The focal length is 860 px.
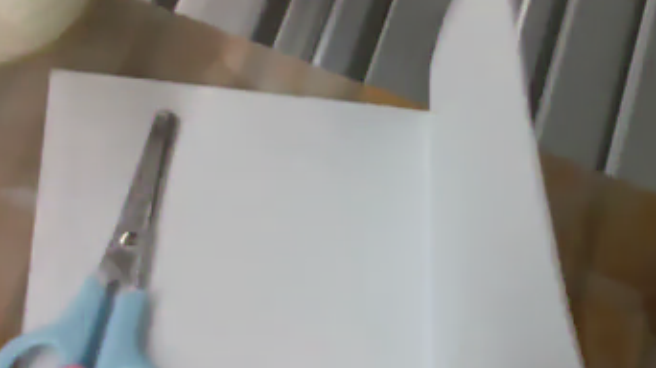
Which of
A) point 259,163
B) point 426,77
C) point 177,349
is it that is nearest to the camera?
point 177,349

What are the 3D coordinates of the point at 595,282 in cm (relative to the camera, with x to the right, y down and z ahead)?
(11.4, 4.2, 35.9)

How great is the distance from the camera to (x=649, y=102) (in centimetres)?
39.0

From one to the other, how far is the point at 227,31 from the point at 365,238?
99mm

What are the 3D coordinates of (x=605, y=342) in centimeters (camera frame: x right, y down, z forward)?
(11.6, 6.7, 35.3)

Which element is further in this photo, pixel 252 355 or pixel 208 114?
pixel 208 114

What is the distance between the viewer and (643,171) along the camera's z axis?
38.0cm

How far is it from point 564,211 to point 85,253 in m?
0.193

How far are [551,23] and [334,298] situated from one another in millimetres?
164

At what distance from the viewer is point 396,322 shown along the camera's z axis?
336 mm

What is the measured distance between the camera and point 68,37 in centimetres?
34.0

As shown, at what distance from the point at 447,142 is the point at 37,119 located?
154mm

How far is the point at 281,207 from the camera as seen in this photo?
339mm

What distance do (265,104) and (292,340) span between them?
9.3 cm

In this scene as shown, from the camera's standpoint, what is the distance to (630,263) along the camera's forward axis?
365 mm

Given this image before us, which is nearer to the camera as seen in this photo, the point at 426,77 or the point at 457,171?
the point at 457,171

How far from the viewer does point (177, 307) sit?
32.1cm

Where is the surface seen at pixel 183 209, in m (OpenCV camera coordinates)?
(-0.053, 0.010, 0.331)

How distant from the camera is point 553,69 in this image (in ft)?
1.258

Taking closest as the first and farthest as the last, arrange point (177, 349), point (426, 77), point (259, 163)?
point (177, 349), point (259, 163), point (426, 77)

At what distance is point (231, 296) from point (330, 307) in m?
0.038

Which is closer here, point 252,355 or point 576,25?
point 252,355

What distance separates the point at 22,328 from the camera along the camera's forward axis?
0.310 metres
